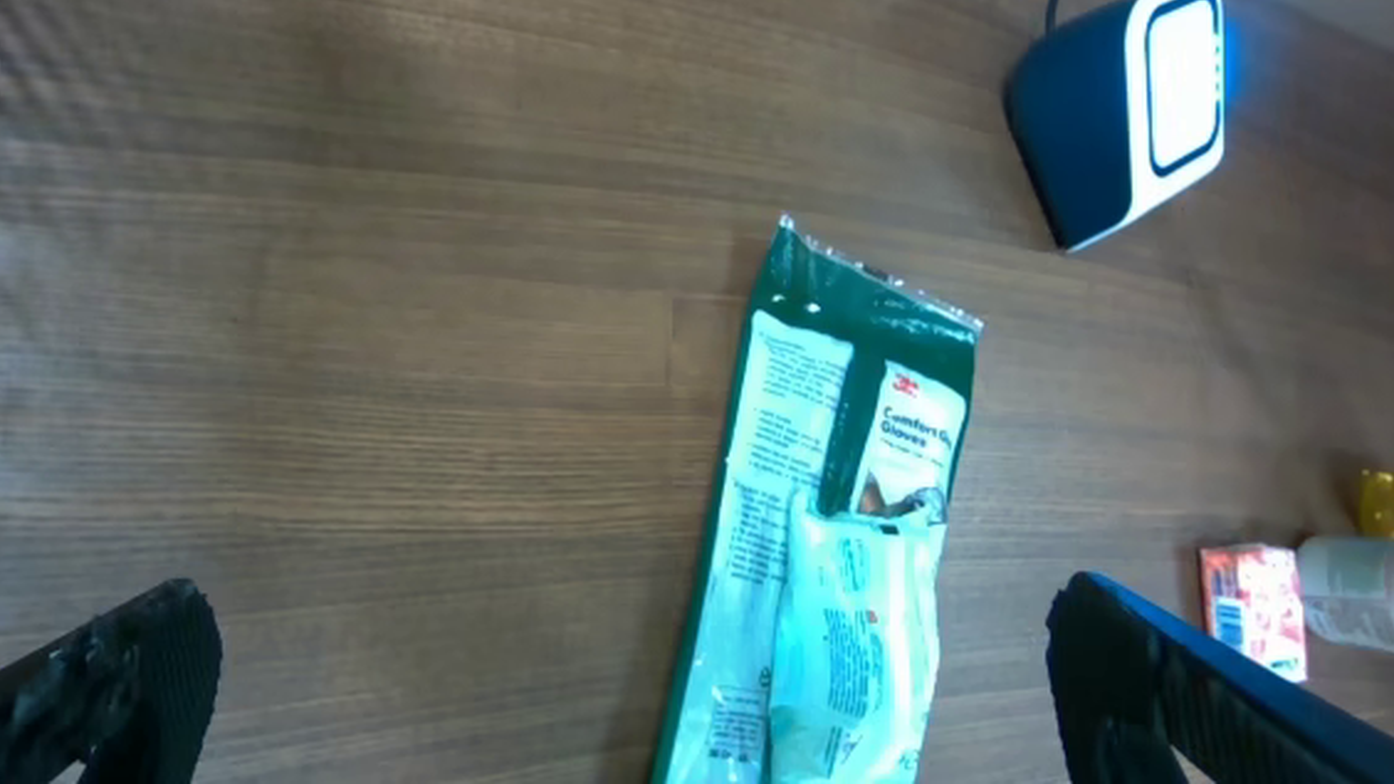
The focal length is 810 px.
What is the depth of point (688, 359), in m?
0.350
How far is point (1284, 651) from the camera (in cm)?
45.7
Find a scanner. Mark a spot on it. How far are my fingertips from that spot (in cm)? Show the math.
Where the fingertips would meet: pixel (629, 625), depth ≈ 9.5 cm
Scanner: pixel (1128, 105), depth ≈ 39.1 cm
Ahead = object depth − fingertip depth = 39.1 − 9.5 = 29.6 cm
Right of the fingertips ≈ 24.2 cm
Down from the fingertips ≈ -15.0 cm
Total distance = √(ahead² + right² + down²) = √(29.6² + 24.2² + (-15.0)²) = 41.1 cm
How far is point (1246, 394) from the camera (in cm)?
51.8
